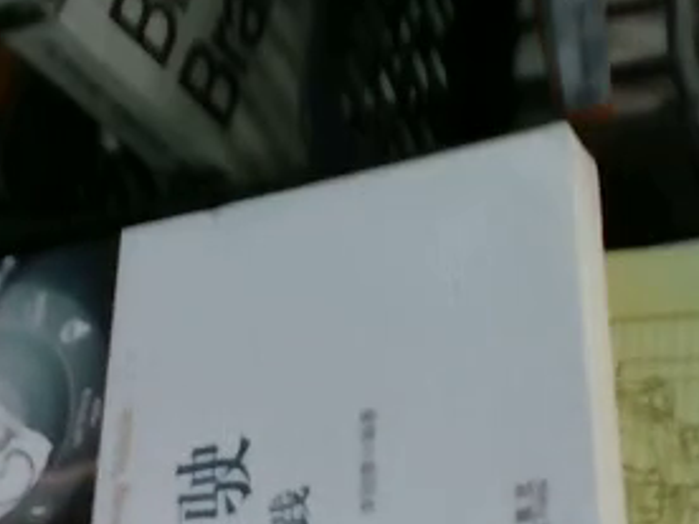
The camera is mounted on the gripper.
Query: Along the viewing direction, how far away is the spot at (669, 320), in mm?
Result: 293 mm.
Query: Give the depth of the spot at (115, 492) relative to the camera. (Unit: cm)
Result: 31 cm.
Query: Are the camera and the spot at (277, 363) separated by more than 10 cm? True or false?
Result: True.
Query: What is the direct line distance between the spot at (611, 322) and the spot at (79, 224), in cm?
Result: 13 cm.
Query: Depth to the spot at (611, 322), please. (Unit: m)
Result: 0.30 m.
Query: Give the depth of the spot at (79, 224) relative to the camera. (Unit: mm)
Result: 355 mm.
